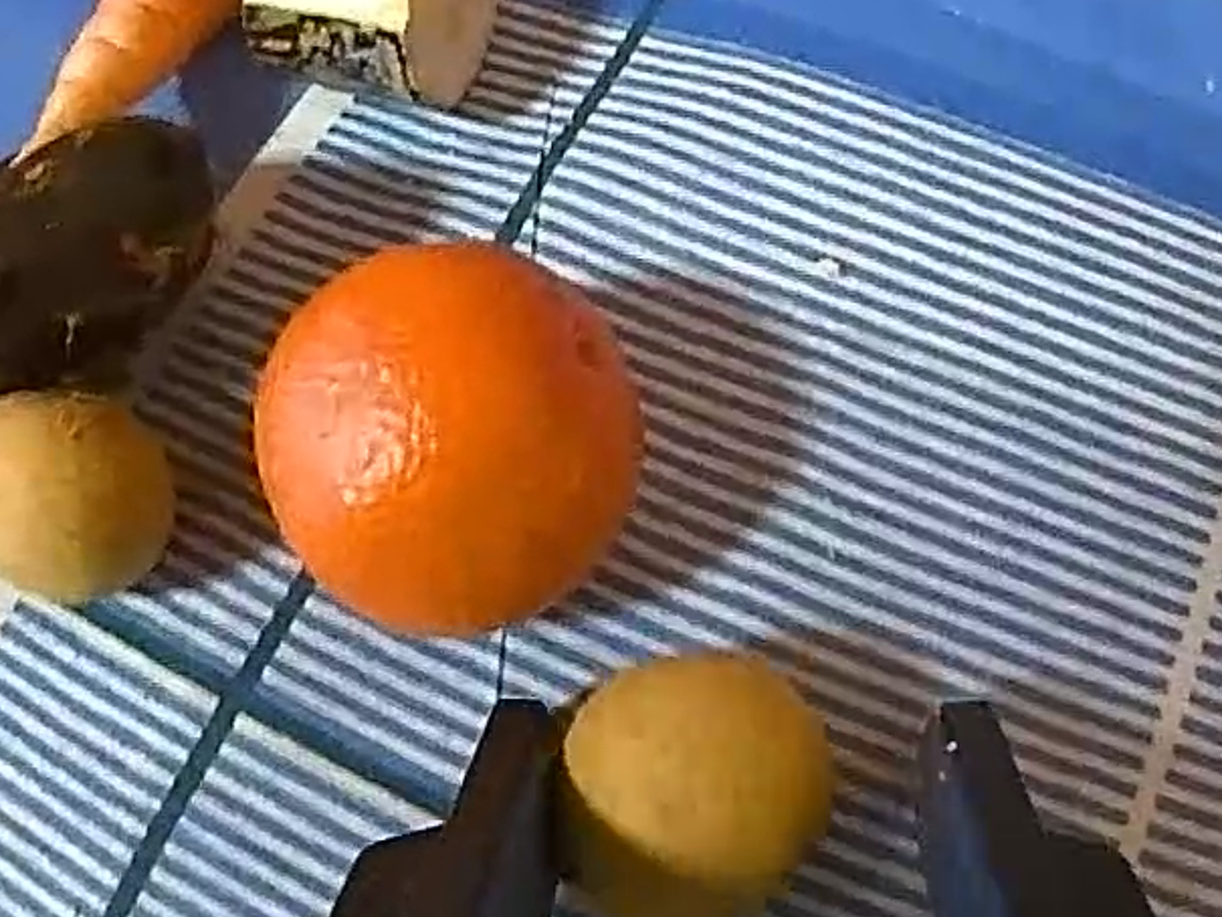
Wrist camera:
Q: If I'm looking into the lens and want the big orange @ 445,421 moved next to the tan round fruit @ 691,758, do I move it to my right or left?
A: left
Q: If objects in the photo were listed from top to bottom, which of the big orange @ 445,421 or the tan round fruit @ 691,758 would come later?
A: the tan round fruit
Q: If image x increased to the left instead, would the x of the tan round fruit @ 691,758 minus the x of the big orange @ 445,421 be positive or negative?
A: negative
